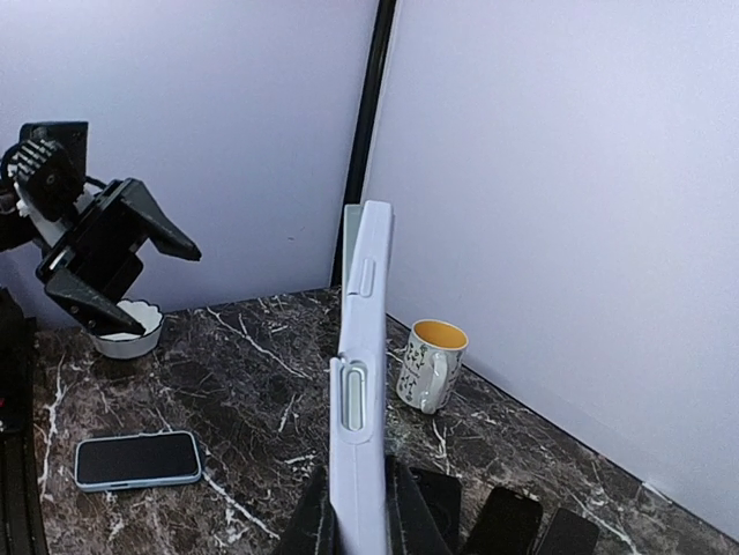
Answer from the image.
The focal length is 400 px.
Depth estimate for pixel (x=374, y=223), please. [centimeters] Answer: I'd estimate 14.2 centimeters.
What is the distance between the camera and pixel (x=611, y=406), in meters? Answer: The camera is 0.530 meters from pixel (x=611, y=406).
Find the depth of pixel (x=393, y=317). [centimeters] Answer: It's 90.5 centimeters away.
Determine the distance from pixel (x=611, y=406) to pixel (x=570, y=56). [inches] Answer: roughly 22.7 inches
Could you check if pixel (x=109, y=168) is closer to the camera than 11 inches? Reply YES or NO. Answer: NO
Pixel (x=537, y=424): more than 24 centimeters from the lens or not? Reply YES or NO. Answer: YES
